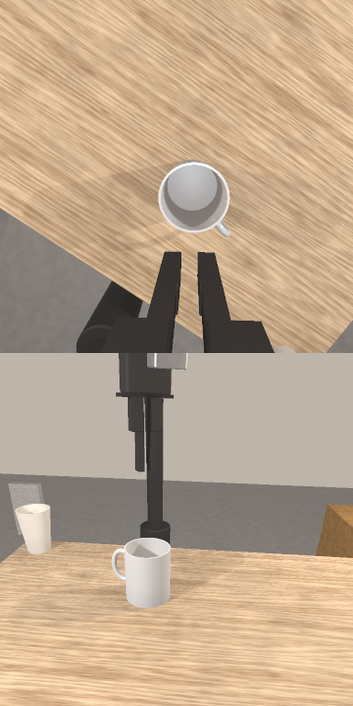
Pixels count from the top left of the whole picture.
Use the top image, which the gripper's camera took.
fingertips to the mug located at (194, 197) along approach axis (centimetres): 25
